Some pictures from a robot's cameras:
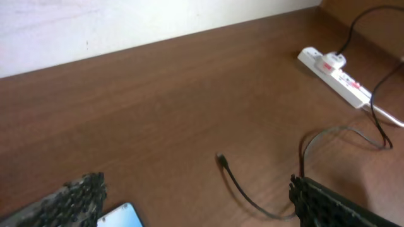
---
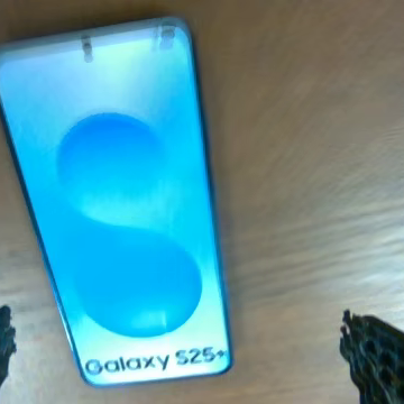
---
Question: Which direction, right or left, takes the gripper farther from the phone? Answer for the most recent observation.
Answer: right

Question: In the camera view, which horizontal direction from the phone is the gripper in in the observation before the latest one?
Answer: right

